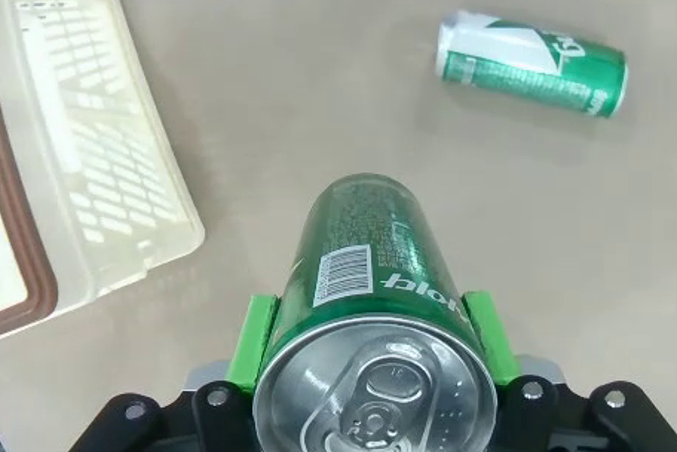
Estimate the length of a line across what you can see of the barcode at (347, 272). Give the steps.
Real size ≈ 1.3 cm
Edges: (317, 280), (370, 267)
Size in pixels = √((370 − 317)² + (280 − 267)²) = 55 px
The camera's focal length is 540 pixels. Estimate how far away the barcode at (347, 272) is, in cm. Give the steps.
Distance from the camera = focal length × real size ÷ size in pixels = 540 × 1.3 ÷ 55 = 12.8 cm
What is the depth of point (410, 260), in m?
0.130
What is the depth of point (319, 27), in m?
0.410
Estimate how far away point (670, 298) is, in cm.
37.8
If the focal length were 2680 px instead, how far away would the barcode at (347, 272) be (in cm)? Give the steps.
Distance from the camera = focal length × real size ÷ size in pixels = 2680 × 1.3 ÷ 55 = 63.3 cm
